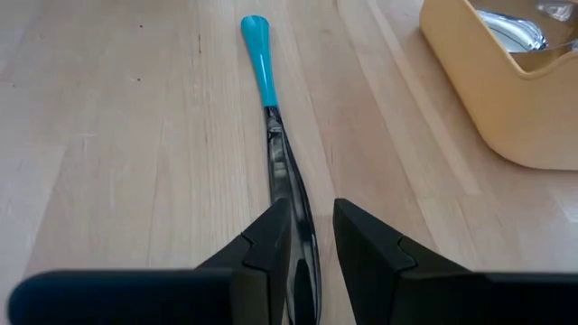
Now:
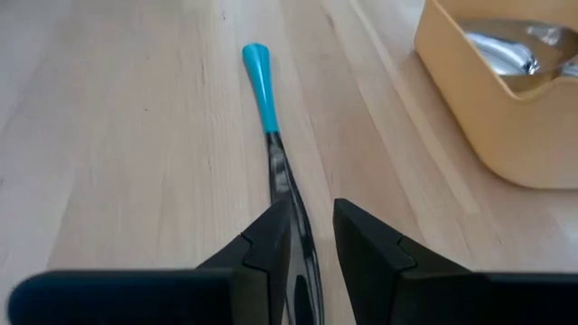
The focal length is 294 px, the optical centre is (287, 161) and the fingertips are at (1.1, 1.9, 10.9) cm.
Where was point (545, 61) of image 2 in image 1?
[554, 39]
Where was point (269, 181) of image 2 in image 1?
[267, 158]
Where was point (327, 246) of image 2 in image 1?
[326, 223]
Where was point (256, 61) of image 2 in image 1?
[254, 34]
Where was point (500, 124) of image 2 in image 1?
[506, 101]
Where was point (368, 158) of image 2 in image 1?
[368, 137]
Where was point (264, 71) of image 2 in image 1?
[263, 44]
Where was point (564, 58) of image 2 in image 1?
[574, 35]
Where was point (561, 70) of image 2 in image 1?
[570, 48]
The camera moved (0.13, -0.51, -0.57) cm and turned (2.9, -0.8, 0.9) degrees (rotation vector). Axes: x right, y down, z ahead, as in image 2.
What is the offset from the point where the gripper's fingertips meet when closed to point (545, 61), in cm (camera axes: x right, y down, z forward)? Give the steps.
In image 1: (554, 39)
Lens distortion: small
With the camera's turn undone = (554, 39) rotated by (-2.9, 0.8, -0.9) degrees = (554, 51)
Shift in y = 51 - 61 = -10 px
Pixels from centre = 51 - 161 = -110 px
Depth = (focal length × move down - pixels from centre × move ahead) / shift = (294 × (-0.51) - (-110) × (-0.57)) / (-10) = (-149.94 - 62.7) / (-10) = -212.64 / (-10) = 21.3 cm
Right of the camera ≈ 19.0 cm
Down from the camera ≈ -7.3 cm
From the fingertips = (right, down, depth) - fingertips = (19.0, -7.3, 21.3) - (1.1, 1.9, 10.9) = (17.9, -9.2, 10.4) cm
Between the fingers? no
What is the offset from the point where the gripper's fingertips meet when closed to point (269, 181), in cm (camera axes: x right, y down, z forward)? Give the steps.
In image 1: (267, 158)
Lens distortion: small
With the camera's turn undone = (267, 158) rotated by (-2.9, 0.8, -0.9) degrees = (271, 173)
Shift in y = 173 - 181 = -8 px, too small to triangulate
Estimated depth ≈ 17.0 cm
Right of the camera = (x - centre x) × depth / focal length = (269 - 287) × 17.0 / 294 = -1.0 cm
Down from the camera = (y - centre y) × depth / focal length = (181 - 161) × 17.0 / 294 = 1.2 cm
From the fingertips = (right, down, depth) - fingertips = (-1.0, 1.2, 17.0) - (1.1, 1.9, 10.9) = (-2.1, -0.7, 6.1) cm
Between the fingers? no
